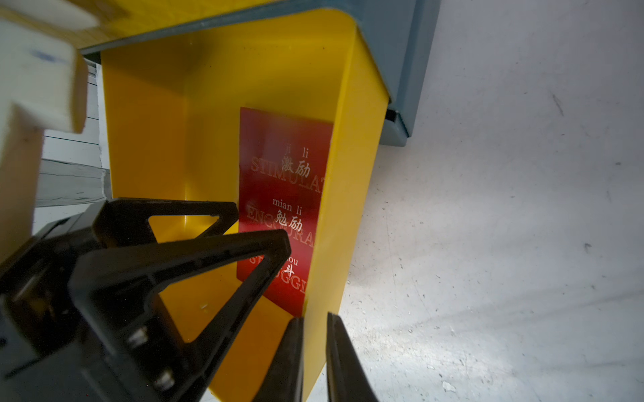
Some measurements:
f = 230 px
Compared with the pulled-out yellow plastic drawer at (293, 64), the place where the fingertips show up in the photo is lower.
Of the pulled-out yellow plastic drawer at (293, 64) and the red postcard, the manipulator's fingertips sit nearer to the red postcard.
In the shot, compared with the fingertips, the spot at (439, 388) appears lower.
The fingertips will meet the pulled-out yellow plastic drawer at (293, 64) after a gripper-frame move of 1.5 cm to the left, 9.7 cm up and 10.6 cm forward.
